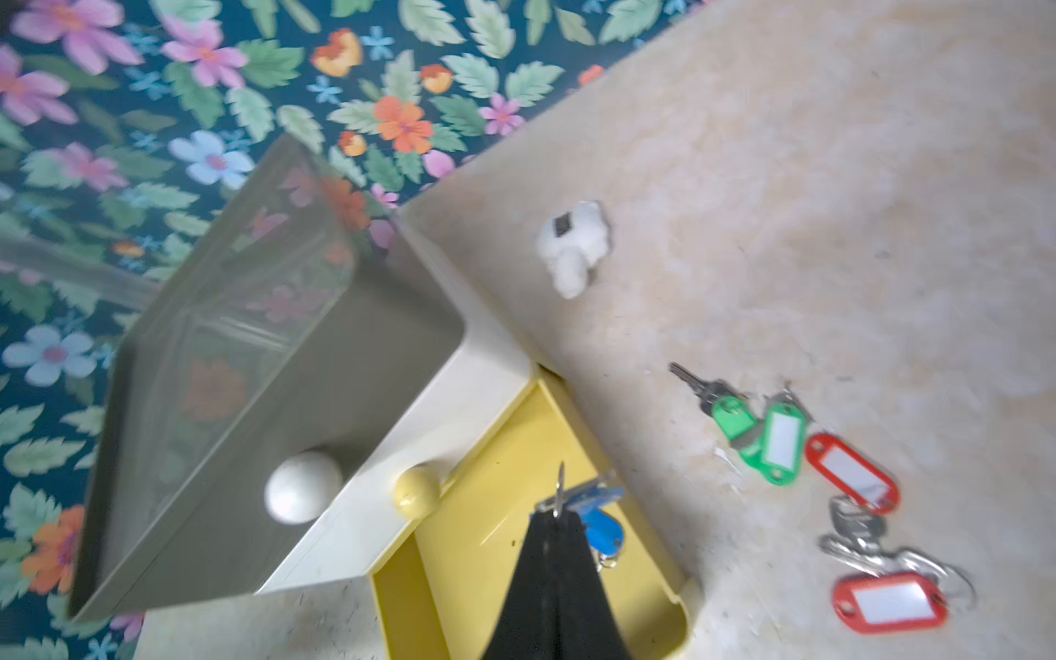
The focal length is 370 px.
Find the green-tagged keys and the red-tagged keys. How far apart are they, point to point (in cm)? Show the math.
Green-tagged keys: at (779, 436), depth ≈ 23.7 cm
Red-tagged keys: at (852, 471), depth ≈ 21.7 cm
Gap in the image plane ≈ 3.3 cm
Depth gap = 23.7 − 21.7 = 2.0 cm
Distance = √(gap in the image plane² + depth gap²) = √(3.3² + 2.0²) = 3.9 cm
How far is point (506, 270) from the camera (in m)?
0.41
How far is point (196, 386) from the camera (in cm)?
19.6
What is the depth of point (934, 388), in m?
0.21
